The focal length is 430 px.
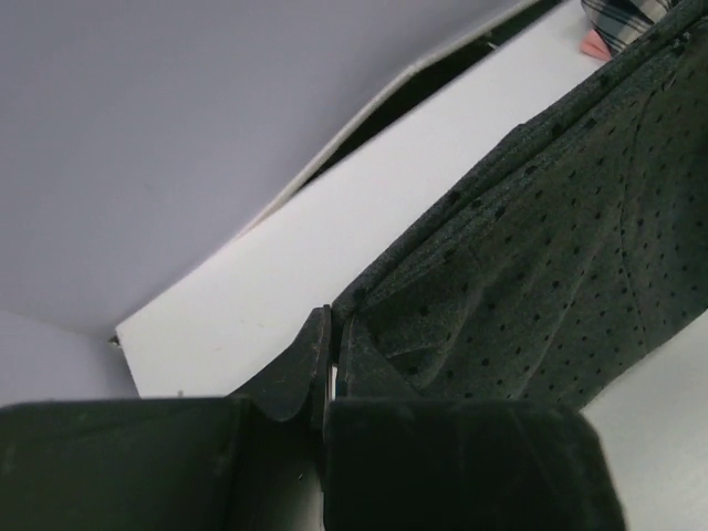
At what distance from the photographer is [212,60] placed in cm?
47.3

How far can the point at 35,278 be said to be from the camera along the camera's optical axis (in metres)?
0.508

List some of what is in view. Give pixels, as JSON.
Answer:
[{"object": "dotted cloth", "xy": [531, 277]}]

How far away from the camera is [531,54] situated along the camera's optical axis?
648 mm

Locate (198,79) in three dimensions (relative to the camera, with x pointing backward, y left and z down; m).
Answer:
(-0.477, 0.172, -0.209)

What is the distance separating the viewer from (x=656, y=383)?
0.418 meters

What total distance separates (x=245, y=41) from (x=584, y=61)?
0.477m

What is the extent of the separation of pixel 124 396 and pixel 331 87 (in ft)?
1.689

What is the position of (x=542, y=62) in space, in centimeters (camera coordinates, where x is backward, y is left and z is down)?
(-63.5, -28.3, -30.5)

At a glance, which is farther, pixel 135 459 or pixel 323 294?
pixel 323 294

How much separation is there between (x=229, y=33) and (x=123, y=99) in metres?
0.132

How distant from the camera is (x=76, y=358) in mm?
561

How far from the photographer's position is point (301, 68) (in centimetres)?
55.0

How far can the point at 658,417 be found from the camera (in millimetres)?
406

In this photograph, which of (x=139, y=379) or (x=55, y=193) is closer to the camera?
(x=55, y=193)

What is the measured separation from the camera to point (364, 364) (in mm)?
94

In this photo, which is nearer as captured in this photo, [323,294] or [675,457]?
[675,457]

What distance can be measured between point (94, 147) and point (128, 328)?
0.280m
